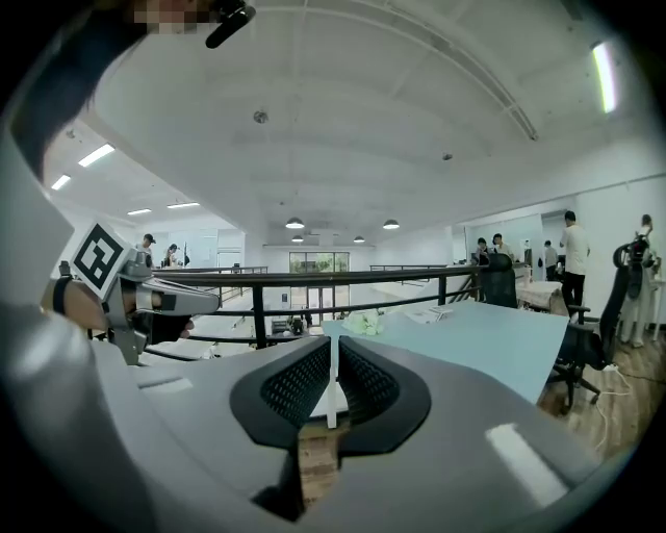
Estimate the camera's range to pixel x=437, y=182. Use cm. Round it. 375
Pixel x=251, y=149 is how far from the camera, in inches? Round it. 104
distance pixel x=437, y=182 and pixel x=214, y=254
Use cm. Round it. 727
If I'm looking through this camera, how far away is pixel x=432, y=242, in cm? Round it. 439
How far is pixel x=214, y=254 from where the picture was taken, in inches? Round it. 176
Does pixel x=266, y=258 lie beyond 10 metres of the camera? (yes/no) no
